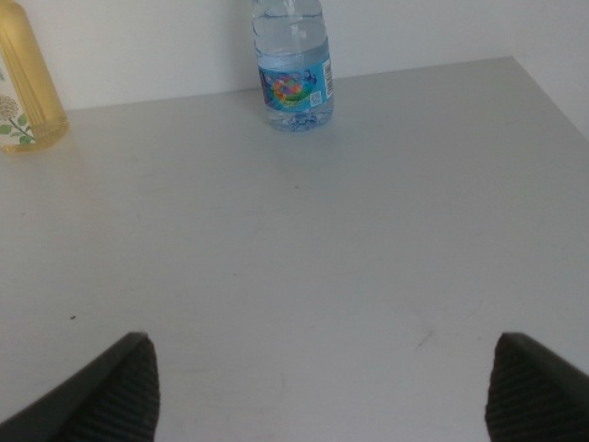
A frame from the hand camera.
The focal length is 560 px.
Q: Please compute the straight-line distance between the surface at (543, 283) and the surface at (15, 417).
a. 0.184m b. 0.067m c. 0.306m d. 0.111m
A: c.
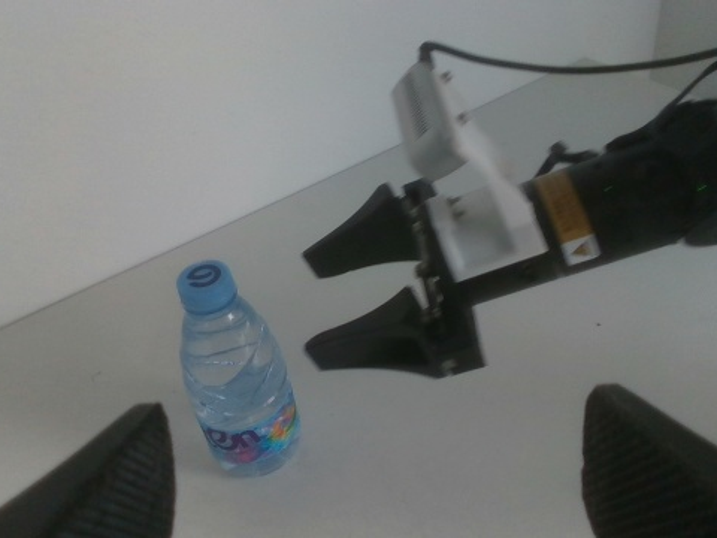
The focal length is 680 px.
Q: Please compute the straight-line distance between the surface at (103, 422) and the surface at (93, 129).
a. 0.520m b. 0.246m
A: b.
